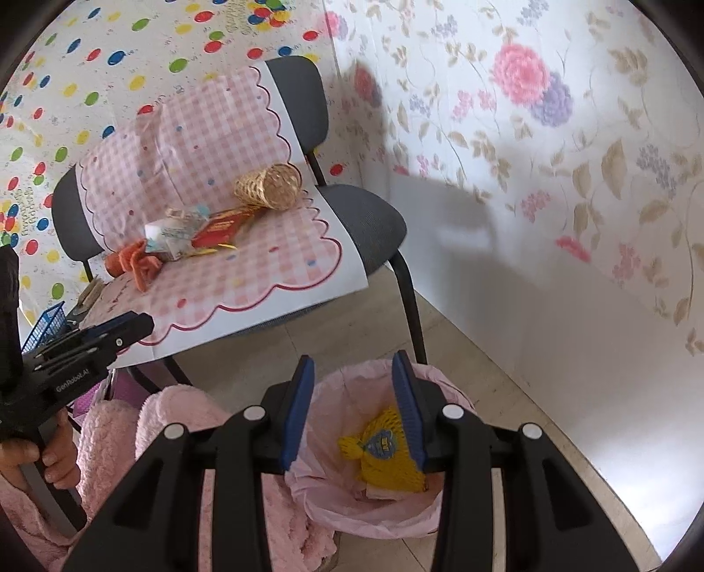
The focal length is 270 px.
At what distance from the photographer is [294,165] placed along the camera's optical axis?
54.6 centimetres

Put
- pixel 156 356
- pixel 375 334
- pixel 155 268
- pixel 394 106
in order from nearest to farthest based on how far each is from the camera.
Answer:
pixel 156 356 → pixel 155 268 → pixel 394 106 → pixel 375 334

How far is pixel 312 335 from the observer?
34.22 inches

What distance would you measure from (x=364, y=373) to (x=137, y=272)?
0.411 metres

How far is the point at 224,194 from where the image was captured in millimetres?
541

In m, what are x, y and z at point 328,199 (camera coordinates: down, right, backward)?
(-0.175, -0.039, -0.466)

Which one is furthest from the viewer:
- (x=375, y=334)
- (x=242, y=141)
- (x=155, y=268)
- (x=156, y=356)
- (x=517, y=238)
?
(x=375, y=334)

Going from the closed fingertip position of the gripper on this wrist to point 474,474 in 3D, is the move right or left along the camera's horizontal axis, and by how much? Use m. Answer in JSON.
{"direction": "right", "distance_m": 0.029}

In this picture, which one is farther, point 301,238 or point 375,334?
point 375,334

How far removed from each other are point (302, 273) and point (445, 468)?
0.271 metres

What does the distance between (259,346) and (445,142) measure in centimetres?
80.6

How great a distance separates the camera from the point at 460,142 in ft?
1.456

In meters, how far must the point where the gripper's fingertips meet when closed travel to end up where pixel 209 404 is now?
0.222

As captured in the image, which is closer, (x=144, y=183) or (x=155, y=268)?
(x=155, y=268)

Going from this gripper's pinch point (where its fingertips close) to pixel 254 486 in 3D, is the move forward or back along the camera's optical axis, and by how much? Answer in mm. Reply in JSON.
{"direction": "back", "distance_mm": 81}

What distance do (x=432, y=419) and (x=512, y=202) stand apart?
0.473m

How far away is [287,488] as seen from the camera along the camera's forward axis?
27.2 cm

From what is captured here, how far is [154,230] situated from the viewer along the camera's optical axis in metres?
0.393

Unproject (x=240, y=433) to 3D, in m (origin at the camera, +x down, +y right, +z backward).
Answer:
(0.038, -0.031, -0.065)

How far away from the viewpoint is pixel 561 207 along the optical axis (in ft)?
1.029

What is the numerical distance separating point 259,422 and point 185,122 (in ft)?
2.147

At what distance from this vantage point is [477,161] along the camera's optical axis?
0.432 metres

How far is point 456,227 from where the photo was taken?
59.0cm

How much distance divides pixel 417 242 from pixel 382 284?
25.8 centimetres

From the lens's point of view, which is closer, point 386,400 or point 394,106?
point 386,400

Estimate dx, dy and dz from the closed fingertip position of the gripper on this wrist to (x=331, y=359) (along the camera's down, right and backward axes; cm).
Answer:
(14.7, -5.8, -65.4)

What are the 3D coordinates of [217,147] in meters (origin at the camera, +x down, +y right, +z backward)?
(-0.328, -0.294, -0.477)
